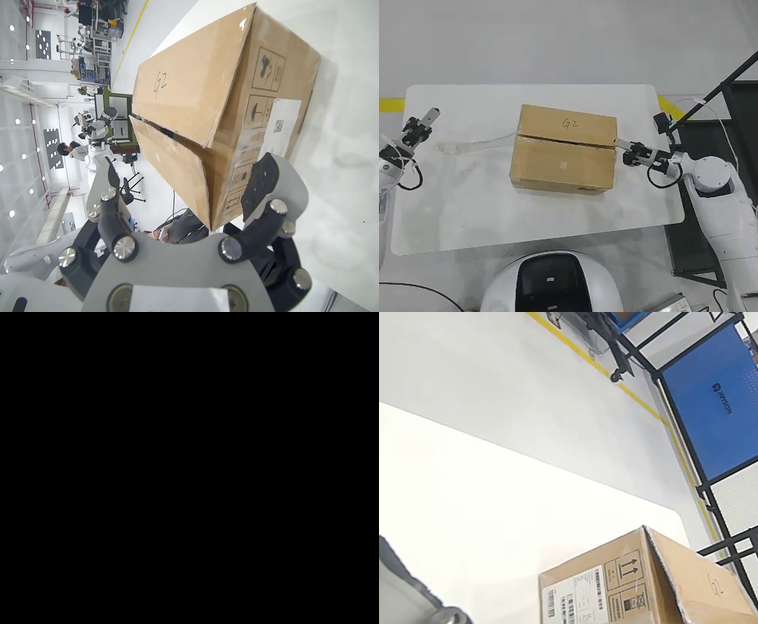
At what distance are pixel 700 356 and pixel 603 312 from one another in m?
1.228

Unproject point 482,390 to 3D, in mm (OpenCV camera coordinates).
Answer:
(-370, -337, 1707)

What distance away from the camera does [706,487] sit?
3.291m

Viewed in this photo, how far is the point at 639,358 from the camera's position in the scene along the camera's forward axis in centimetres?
374.7

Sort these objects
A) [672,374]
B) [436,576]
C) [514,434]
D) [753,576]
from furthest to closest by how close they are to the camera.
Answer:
1. [672,374]
2. [753,576]
3. [514,434]
4. [436,576]

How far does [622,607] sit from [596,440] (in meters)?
1.999

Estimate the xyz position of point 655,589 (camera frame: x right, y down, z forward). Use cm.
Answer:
(7.7, 10.8, 29.5)

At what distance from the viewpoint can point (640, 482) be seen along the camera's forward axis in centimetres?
245.9

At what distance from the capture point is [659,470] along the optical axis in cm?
287.0

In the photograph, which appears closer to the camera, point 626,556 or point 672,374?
point 626,556

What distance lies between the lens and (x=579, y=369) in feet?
8.675

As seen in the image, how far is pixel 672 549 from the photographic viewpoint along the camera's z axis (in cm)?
33.9

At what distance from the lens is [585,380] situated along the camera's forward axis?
2610 millimetres

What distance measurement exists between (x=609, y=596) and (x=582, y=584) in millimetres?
43

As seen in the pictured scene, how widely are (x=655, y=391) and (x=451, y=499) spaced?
12.185ft

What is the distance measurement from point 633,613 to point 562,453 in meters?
1.640

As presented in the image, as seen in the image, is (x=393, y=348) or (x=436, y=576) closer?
(x=436, y=576)

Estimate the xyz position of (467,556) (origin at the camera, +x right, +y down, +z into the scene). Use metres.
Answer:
(-0.107, 0.094, 0.387)

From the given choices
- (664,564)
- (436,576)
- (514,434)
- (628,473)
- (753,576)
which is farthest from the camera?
(753,576)

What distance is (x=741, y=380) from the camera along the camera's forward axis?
3337mm

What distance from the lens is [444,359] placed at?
1.635 m

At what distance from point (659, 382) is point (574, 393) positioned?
1.941 m
